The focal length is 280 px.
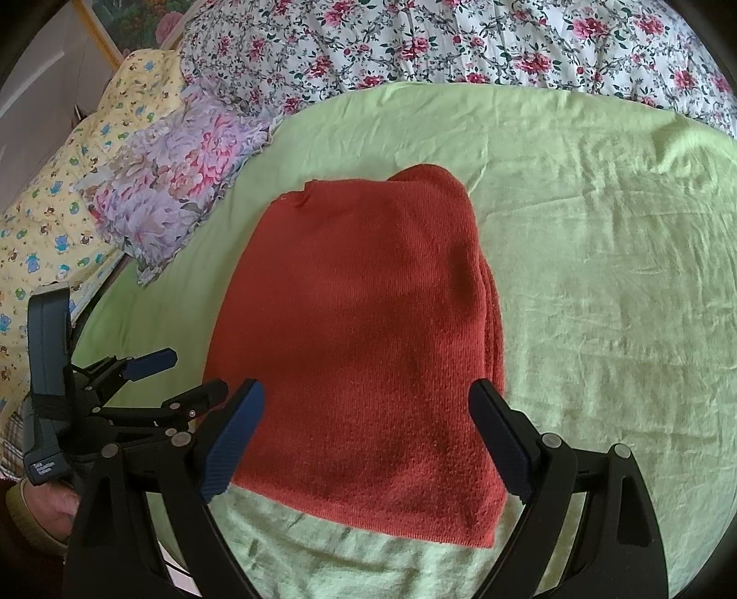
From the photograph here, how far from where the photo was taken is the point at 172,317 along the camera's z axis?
342 millimetres

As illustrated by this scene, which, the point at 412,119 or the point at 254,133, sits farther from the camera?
the point at 254,133

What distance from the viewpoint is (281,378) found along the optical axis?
0.181 meters

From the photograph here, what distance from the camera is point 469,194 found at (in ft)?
0.807

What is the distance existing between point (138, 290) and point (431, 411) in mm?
563

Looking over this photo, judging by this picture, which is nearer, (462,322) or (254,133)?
(462,322)

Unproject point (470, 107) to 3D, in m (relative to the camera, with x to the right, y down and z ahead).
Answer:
(0.132, -0.249, 0.280)

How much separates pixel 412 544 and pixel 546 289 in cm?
20.1

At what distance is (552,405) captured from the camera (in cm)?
14.3

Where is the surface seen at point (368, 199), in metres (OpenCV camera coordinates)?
(0.002, -0.087, 0.227)

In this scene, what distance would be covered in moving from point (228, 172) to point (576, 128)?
55.1cm

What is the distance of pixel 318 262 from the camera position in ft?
0.723

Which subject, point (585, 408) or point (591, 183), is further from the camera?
point (591, 183)

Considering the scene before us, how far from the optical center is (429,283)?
0.565 ft

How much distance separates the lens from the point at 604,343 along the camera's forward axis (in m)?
0.144

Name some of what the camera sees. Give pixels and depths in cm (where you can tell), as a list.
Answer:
- yellow printed cushion (55, 216)
- green sheet (599, 284): 16.4 cm

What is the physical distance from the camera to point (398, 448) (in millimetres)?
134

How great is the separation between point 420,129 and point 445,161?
0.236 ft
